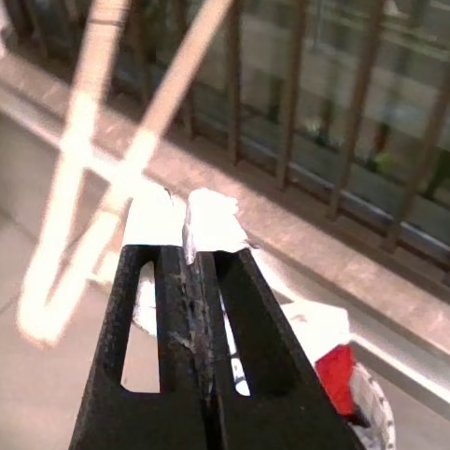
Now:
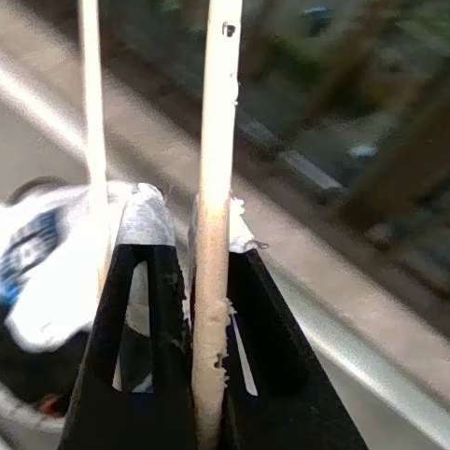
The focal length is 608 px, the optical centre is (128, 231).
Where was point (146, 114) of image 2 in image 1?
[319, 239]
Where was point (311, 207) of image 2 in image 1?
out of view
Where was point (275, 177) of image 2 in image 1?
out of view
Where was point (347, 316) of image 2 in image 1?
out of view
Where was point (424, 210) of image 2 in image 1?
out of view
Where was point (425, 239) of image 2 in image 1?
out of view
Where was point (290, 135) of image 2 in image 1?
out of view
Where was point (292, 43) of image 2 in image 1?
out of view
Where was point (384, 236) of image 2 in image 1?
out of view
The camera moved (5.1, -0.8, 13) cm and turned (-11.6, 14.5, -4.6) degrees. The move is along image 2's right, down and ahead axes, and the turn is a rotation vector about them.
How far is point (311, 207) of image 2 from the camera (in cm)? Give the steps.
In image 1: out of view, so can't triangulate
Depth: about 109.5 cm
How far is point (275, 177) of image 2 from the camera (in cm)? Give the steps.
In image 1: out of view, so can't triangulate
Depth: about 111.3 cm
